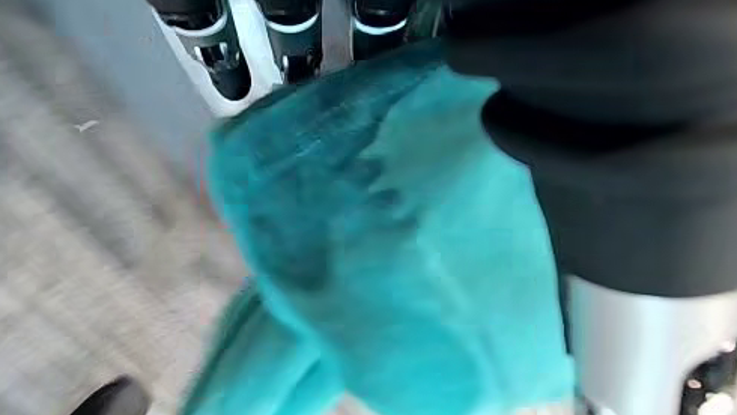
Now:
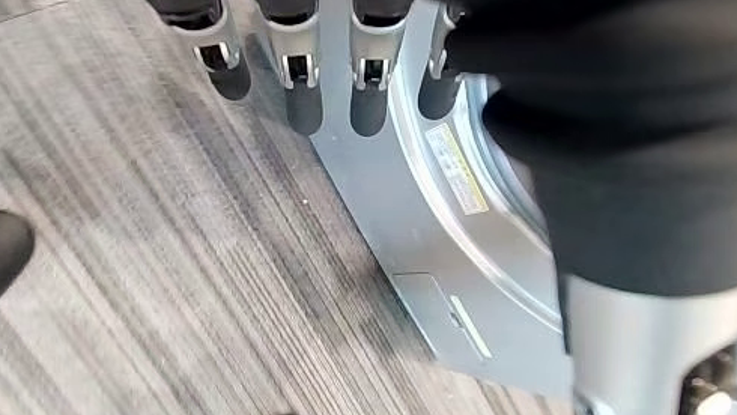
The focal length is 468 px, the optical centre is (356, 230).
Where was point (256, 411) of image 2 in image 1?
[75, 388]
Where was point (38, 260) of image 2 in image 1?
out of view
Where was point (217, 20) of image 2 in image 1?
on the gripper
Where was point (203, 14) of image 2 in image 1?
on the gripper
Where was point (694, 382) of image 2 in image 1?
on the gripper
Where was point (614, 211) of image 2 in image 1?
on the gripper
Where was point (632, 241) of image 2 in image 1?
on the gripper
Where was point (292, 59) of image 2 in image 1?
on the gripper
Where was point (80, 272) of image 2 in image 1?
out of view
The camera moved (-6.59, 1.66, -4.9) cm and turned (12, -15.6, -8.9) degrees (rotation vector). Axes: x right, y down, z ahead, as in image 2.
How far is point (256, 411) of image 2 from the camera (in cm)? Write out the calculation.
Same point in image 1: (75, 388)
Lens distortion: small
Without the rotation = (75, 388) rotated by (-12, 15.6, 8.9) degrees = (185, 443)
Shift in x = 185 - 256 = -71 px
Pixels from centre = 185 - 356 = -171 px
Depth = (focal length * move right - pixels from centre * move ahead) / shift = (468 * (-6.59) - (-171) * (-4.9)) / (-71) = (-3084.12 - 837.9) / (-71) = -3922.02 / (-71) = 55.2 cm
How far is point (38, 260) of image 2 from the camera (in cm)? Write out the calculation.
Same point in image 1: out of view, so can't triangulate
Depth ≈ 47.5 cm
